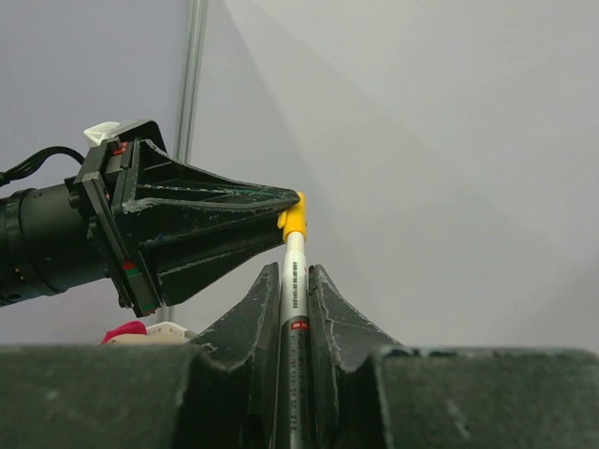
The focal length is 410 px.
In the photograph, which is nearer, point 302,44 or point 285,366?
point 285,366

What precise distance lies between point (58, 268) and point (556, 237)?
2.424 feet

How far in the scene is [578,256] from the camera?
672 mm

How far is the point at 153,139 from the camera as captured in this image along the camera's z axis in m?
0.297

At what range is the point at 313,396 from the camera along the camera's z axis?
100 mm

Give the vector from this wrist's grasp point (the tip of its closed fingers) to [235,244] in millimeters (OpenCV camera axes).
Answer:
(-31, -7, 55)

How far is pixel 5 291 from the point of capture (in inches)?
7.96

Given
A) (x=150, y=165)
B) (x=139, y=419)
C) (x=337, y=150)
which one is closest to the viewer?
(x=139, y=419)

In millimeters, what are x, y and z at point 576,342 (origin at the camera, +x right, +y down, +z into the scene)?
(469, 201, 680)

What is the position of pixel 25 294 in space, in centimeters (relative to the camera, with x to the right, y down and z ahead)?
(-14.2, 3.6, 20.8)

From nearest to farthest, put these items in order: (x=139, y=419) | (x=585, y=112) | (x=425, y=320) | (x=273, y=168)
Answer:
1. (x=139, y=419)
2. (x=585, y=112)
3. (x=425, y=320)
4. (x=273, y=168)

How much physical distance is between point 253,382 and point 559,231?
763 mm

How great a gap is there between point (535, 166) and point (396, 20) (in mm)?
382

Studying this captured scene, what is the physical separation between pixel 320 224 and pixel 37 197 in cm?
69.4

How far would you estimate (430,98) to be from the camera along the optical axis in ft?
2.515

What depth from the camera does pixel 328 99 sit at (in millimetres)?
856

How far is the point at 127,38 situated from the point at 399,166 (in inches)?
24.37

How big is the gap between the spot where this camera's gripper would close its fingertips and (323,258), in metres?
0.728

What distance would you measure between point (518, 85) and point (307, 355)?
29.79 inches

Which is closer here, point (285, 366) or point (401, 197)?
point (285, 366)

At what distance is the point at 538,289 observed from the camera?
0.700 meters

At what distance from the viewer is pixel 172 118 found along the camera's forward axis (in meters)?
0.987

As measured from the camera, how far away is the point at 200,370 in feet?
0.139

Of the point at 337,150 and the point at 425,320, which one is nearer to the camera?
the point at 425,320

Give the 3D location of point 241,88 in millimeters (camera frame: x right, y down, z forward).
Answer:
(-137, -320, 950)

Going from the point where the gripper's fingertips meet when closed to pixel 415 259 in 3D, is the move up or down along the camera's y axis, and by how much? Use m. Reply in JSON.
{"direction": "down", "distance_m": 0.051}

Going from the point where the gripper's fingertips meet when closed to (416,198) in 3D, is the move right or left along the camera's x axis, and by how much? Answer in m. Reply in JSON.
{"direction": "right", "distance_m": 0.228}
